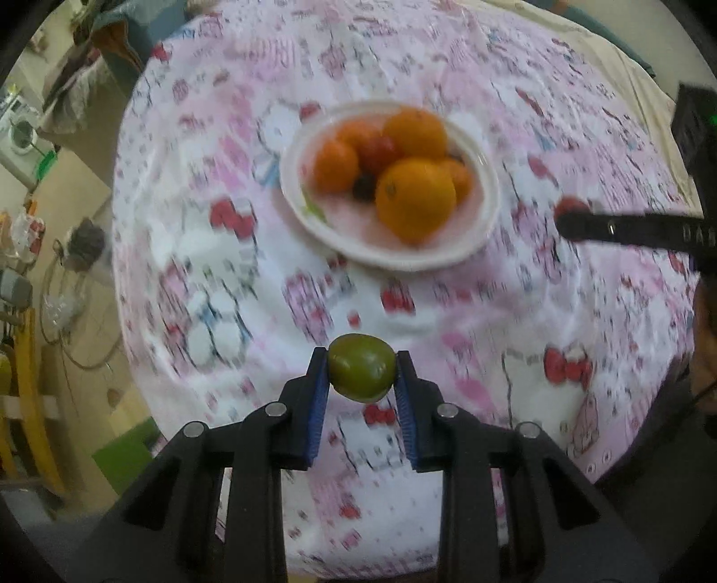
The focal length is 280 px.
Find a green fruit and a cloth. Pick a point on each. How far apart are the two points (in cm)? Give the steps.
Green fruit: pixel (362, 363), depth ~ 10.9 cm
Cloth: pixel (554, 332), depth ~ 20.2 cm
Gap in the image plane ~ 17.4 cm
Depth gap = 20.2 - 10.9 = 9.3 cm
Straight-line distance = sqrt(gap in the image plane**2 + depth gap**2) = sqrt(17.4**2 + 9.3**2) = 19.7 cm
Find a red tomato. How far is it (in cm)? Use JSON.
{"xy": [379, 152], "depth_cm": 21.2}
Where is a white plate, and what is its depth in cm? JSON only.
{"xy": [344, 223], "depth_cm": 22.2}
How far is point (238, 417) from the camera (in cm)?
16.0
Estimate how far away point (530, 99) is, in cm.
28.4
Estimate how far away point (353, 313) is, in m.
0.201
